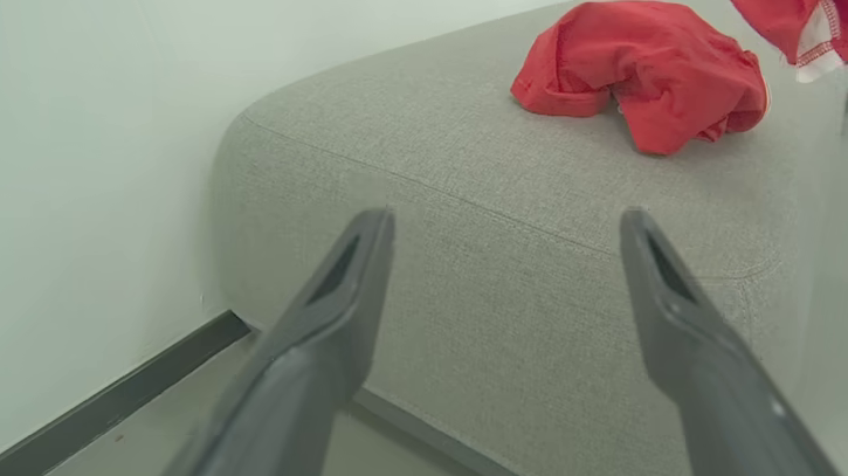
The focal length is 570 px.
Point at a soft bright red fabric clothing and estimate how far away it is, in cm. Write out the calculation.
Position in the image: (641, 52)
Endpoints: (540, 34), (764, 114)
Span in pixels = sqrt((764 - 540)^2 + (114 - 34)^2) = 238 px
True span: about 20.6 cm
Depth = focal length * true span / span in pixels = 570 * 20.6 / 238 = 49.3 cm
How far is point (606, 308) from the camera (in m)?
0.395
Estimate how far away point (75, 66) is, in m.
0.469
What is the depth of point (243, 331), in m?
0.728
